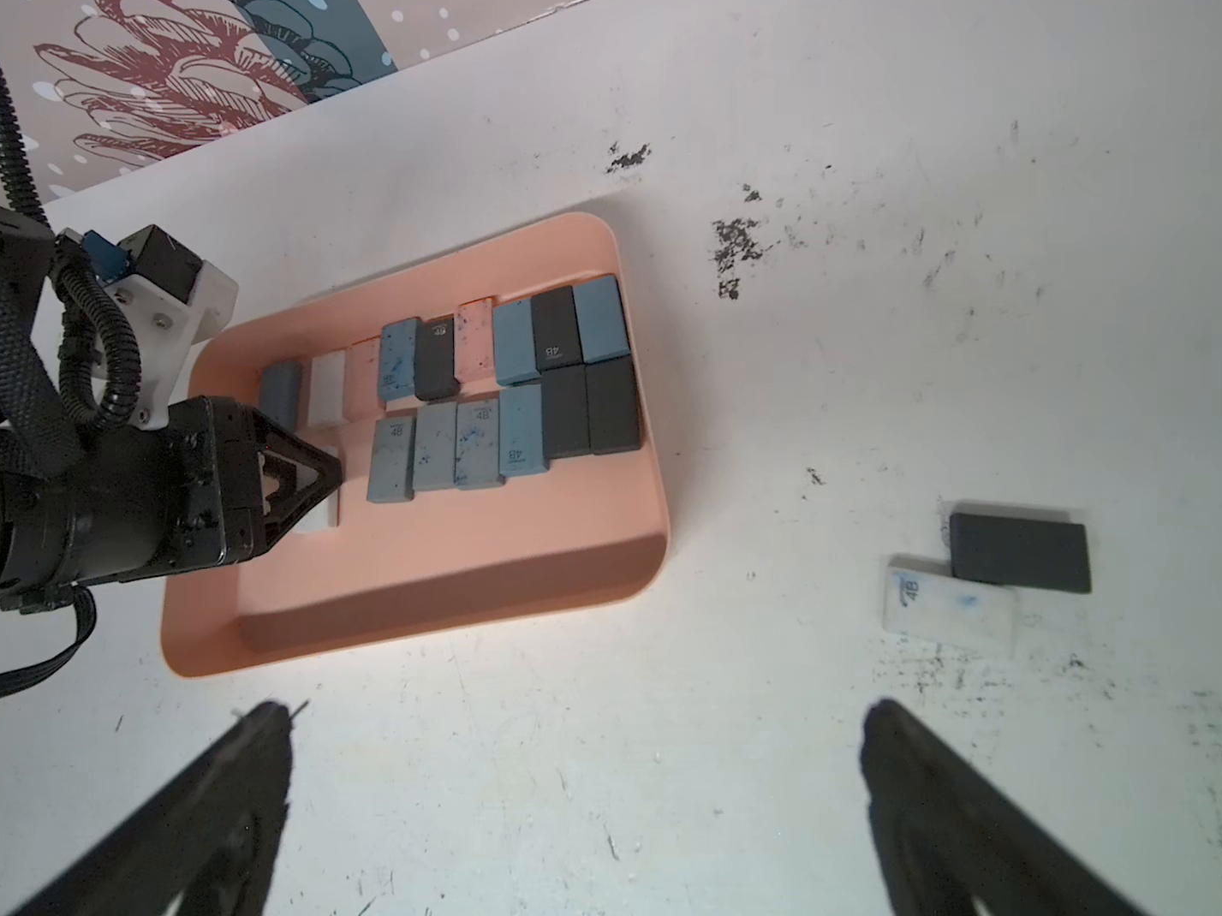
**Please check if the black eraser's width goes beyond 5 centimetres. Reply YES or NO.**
NO.

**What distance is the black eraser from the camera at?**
It's about 23.0 centimetres away.

